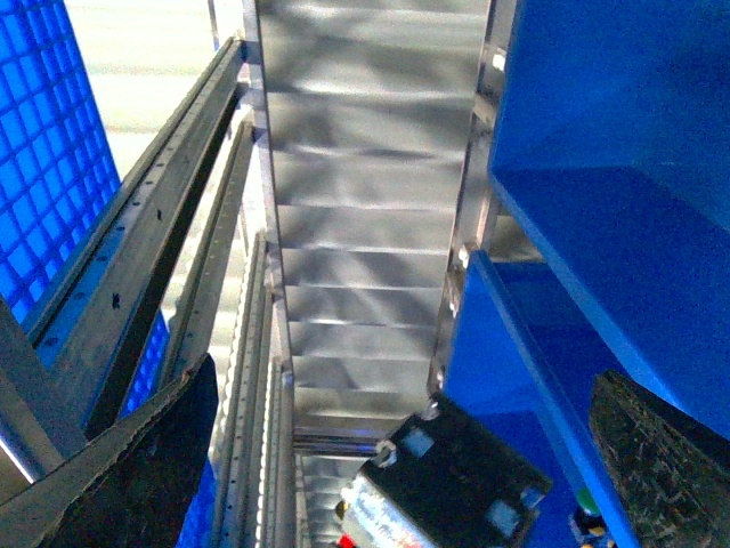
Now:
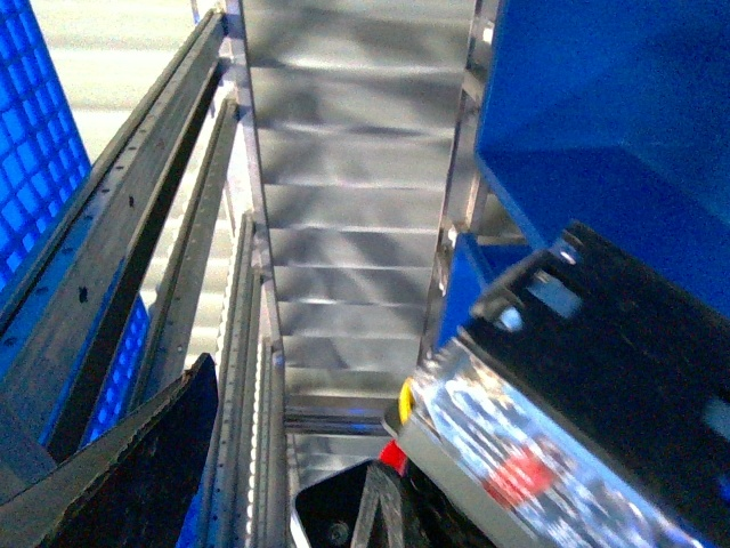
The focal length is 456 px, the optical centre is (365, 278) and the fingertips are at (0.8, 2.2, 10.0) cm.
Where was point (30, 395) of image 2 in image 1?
[67, 395]
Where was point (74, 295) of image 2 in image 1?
[108, 300]
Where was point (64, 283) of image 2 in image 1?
[99, 289]
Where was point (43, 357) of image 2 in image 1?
[80, 359]
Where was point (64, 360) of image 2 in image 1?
[97, 363]
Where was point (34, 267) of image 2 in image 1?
[71, 274]
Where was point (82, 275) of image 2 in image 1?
[115, 282]
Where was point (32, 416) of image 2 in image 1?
[70, 412]
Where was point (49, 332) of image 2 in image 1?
[86, 334]
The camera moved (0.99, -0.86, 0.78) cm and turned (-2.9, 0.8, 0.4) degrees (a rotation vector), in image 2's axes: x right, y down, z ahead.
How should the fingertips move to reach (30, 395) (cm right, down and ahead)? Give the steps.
Match in image 1: (67, 395)
Lens distortion: small
Without the rotation = (67, 395) rotated by (2.9, -0.8, -0.4) degrees = (62, 374)
Parallax in x = 62 - 30 = 32 px
Pixels from centre = 62 - 365 = -303 px
Depth = (focal length · move right - pixels from centre · move ahead) / parallax = (456 · 0.99 - (-303) · 0.78) / 32 = (451.44 - (-236.34)) / 32 = 687.78 / 32 = 21.5 cm
Right of the camera ≈ -16.0 cm
Down from the camera ≈ 5.6 cm
Offset = (right, down, depth) - fingertips = (-16.0, 5.6, 21.5) - (0.8, 2.2, 10.0) = (-16.8, 3.4, 11.5) cm
Would closing now pinch that exact spot? no
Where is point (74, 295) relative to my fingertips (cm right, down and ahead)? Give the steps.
Match in image 1: (108, 300)
Lens distortion: small
Without the rotation = (108, 300) rotated by (2.9, -0.8, -0.4) degrees = (100, 279)
Parallax in x = 100 - 74 = 26 px
Pixels from centre = 100 - 365 = -265 px
Depth = (focal length · move right - pixels from centre · move ahead) / parallax = (456 · 0.99 - (-265) · 0.78) / 26 = (451.44 - (-206.7)) / 26 = 658.14 / 26 = 25.3 cm
Right of the camera ≈ -16.3 cm
Down from the camera ≈ 0.9 cm
Offset = (right, down, depth) - fingertips = (-16.3, 0.9, 25.3) - (0.8, 2.2, 10.0) = (-17.1, -1.3, 15.3) cm
Would closing now pinch that exact spot? no
